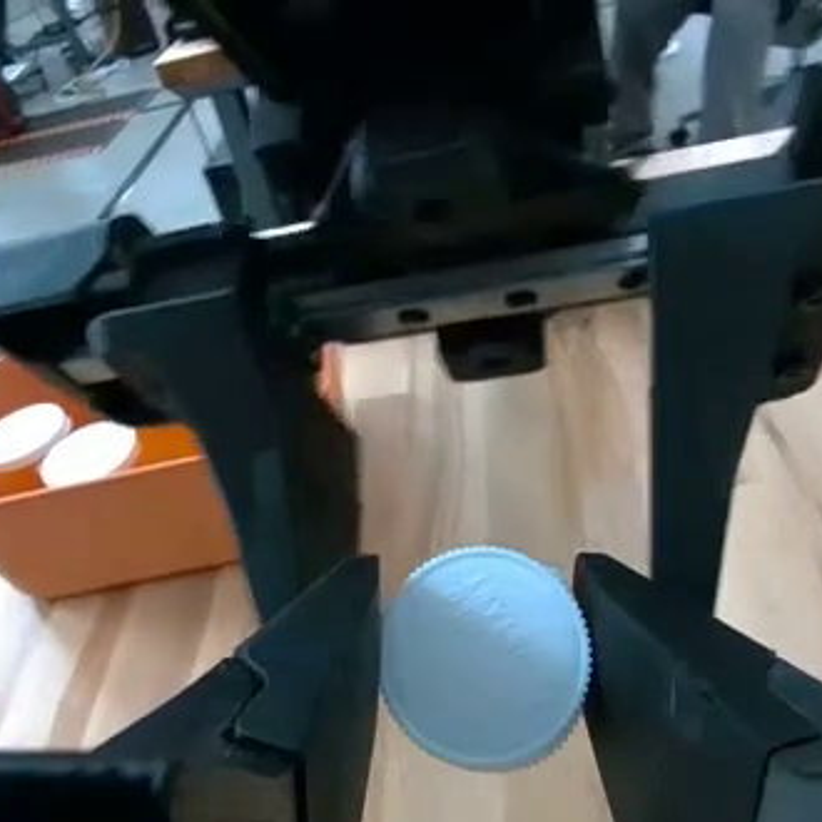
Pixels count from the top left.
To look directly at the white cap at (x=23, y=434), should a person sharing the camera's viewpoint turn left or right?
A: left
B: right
A: left
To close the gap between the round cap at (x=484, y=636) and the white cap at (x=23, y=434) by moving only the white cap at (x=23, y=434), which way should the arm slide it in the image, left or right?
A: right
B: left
A: right
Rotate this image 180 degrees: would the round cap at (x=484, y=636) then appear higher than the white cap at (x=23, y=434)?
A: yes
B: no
A: yes
